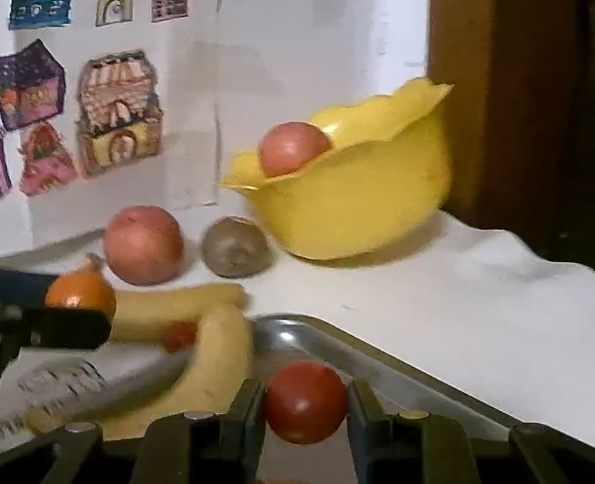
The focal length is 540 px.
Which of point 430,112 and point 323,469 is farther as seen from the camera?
point 430,112

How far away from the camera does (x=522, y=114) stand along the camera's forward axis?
0.58 meters

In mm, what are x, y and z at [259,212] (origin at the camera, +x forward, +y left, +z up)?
(446, 31, 24)

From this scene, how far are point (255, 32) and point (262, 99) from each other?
6.9 centimetres

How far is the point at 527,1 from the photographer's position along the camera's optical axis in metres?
0.52

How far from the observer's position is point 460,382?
12.84 inches

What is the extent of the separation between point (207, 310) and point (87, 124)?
7.65 inches

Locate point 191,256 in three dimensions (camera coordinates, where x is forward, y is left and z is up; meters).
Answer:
(0.489, 0.097, -0.013)

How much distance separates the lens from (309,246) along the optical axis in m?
0.44

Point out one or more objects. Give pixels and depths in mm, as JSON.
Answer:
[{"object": "bananas", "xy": [221, 351], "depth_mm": 300}, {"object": "small orange", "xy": [79, 291], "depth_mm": 218}, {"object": "metal tray", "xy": [373, 359], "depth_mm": 322}, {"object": "small red tomato", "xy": [305, 402], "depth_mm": 130}]

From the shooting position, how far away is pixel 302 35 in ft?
1.76

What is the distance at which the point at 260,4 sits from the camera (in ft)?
1.62

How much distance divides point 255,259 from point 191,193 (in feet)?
0.38

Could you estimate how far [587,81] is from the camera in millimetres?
629

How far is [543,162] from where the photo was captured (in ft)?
2.14

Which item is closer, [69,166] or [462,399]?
[462,399]

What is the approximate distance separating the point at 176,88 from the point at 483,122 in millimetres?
311

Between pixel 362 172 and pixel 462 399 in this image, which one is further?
pixel 362 172
